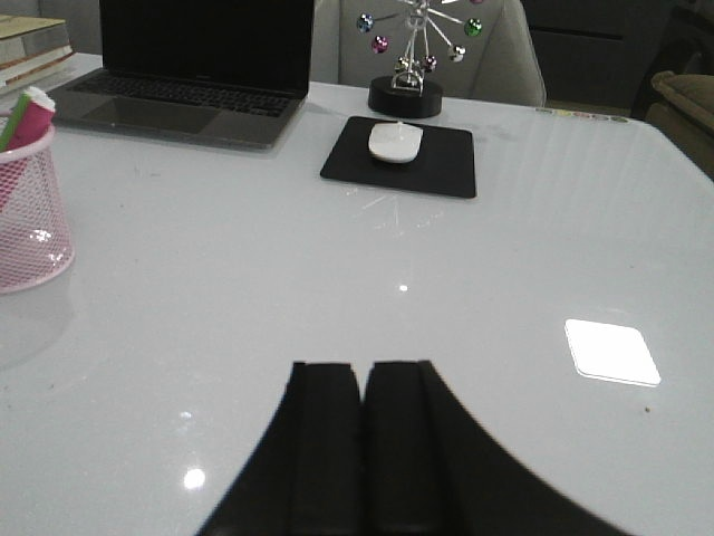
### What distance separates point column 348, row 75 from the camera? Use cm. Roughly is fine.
Looks like 102cm.

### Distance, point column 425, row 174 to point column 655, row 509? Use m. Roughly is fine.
I get 0.39m.

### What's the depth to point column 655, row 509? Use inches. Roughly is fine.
I'd estimate 11in.

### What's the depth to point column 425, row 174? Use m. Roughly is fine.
Approximately 0.60m.

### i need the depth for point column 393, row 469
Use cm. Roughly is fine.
8cm.

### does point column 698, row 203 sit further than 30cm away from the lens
Yes

